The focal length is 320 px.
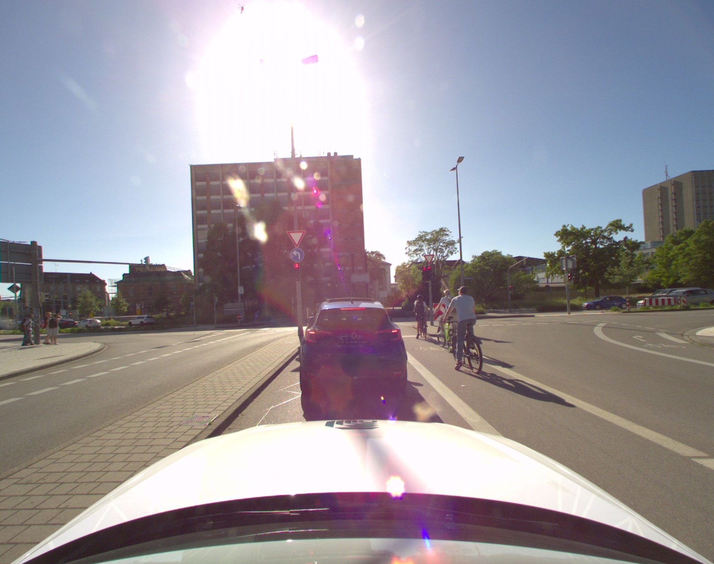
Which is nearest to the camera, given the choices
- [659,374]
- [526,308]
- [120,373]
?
[659,374]

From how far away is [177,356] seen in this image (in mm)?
9807

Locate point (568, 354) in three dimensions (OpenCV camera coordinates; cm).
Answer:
(563, 193, 861)

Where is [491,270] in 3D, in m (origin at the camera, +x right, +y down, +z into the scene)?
(17.54, -1.44, 42.78)

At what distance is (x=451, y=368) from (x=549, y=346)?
4.82 meters

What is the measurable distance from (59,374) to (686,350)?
654 inches

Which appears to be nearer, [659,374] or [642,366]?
[659,374]

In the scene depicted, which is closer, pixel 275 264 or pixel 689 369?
pixel 689 369

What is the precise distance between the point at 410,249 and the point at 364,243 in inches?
575

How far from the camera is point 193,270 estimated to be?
78063 mm

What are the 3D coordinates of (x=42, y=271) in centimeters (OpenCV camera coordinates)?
(-1979, -63, 1936)

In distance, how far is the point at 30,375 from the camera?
26.7 ft

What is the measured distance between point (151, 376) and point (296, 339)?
5493mm

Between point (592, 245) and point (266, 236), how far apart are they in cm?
4686

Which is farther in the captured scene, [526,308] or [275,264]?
[275,264]

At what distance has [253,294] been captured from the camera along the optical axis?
50671mm

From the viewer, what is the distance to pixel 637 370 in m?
6.67

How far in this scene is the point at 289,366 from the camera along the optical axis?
7.41 meters

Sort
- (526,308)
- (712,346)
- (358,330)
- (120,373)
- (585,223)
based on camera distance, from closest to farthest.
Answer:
(358,330) < (120,373) < (712,346) < (526,308) < (585,223)

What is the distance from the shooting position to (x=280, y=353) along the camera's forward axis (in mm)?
8703

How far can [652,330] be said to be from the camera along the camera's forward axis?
12724mm

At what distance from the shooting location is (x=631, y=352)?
8.75 metres

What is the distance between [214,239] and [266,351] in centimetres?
4635
